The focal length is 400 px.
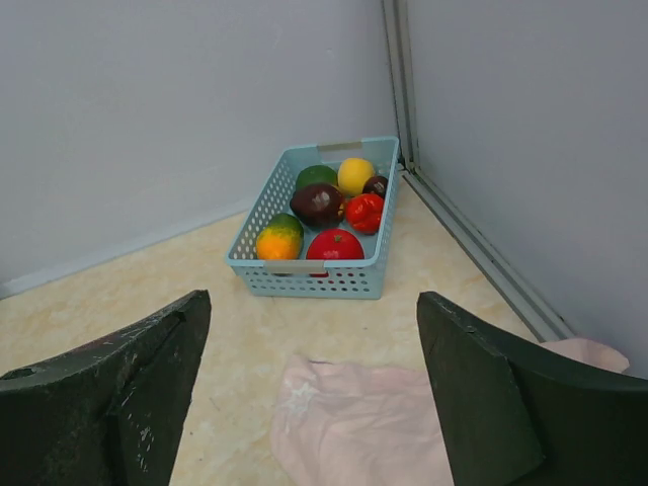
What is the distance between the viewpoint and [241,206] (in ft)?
2.50

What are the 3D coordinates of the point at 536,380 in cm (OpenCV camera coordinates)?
(3.9, 2.5, 7.2)

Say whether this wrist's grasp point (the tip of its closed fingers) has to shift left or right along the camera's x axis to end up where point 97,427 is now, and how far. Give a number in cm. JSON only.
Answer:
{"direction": "left", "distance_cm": 3.9}

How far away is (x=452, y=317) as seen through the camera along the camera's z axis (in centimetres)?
11.7

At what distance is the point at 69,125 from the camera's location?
0.61 metres

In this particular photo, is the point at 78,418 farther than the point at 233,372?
No

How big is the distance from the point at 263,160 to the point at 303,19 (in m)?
0.24

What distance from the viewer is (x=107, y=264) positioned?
2.395 ft

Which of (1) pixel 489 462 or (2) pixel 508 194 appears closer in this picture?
(1) pixel 489 462

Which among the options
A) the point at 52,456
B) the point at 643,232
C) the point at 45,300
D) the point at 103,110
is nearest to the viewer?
the point at 52,456

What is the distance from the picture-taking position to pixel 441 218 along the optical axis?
0.61 m

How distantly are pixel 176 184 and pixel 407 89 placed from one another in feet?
1.45

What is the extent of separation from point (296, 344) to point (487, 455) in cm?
42.6

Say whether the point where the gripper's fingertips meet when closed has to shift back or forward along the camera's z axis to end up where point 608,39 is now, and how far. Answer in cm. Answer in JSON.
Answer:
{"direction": "forward", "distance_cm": 13.5}

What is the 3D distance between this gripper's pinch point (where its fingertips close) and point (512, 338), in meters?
0.07

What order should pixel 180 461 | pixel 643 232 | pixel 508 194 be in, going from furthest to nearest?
pixel 508 194 > pixel 180 461 > pixel 643 232

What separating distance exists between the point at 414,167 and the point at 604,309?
42.5 centimetres

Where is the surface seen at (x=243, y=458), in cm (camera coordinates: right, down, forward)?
(-8.5, 22.3, 41.4)

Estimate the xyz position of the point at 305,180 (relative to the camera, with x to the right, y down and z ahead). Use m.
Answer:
(-0.031, -0.110, 0.668)

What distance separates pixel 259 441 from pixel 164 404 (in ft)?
1.18

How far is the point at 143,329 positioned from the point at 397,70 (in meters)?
0.67

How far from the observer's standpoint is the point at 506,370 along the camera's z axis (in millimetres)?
82

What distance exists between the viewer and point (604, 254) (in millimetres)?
361

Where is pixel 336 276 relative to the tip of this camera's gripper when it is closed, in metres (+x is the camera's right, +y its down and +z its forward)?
(0.020, 0.018, 0.348)

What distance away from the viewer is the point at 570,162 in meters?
0.36

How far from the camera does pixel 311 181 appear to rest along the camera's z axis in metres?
0.66

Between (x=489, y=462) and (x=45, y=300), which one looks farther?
(x=45, y=300)
